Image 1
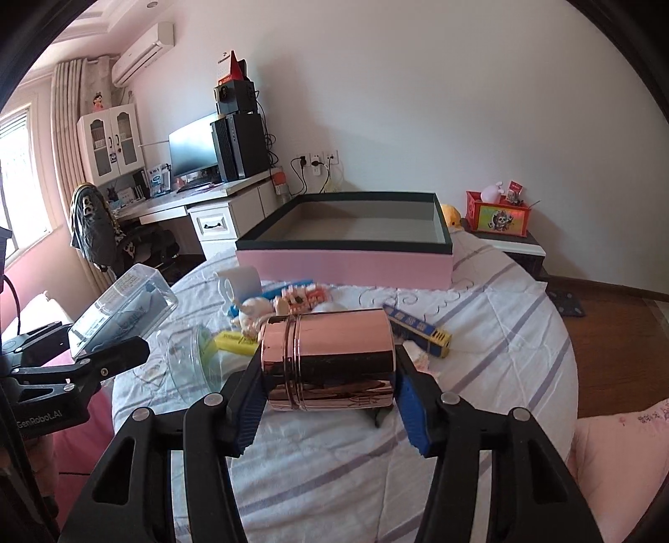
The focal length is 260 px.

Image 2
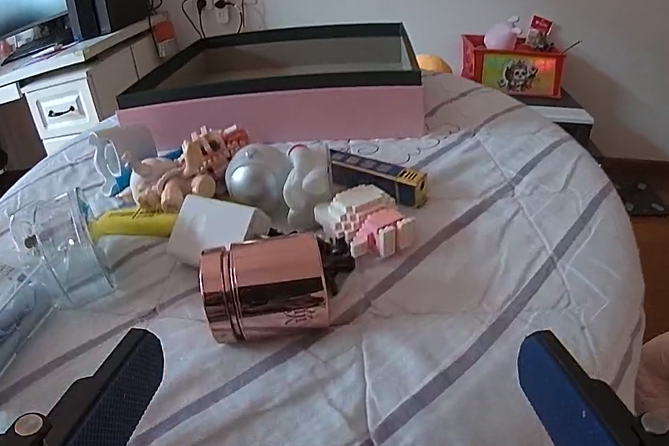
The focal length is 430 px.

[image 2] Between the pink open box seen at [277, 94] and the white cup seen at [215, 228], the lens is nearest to the white cup.
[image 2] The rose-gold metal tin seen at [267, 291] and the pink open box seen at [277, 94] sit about 8.2 inches from each other.
